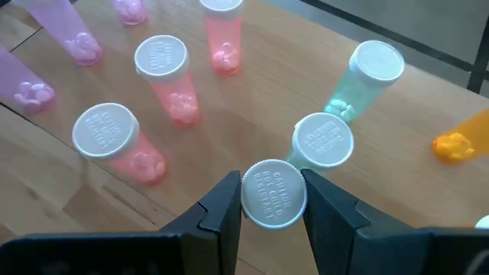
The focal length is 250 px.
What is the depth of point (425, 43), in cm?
164.0
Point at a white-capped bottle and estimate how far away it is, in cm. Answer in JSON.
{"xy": [274, 193], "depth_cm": 9.3}
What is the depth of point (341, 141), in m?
0.110
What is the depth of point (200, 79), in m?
0.196
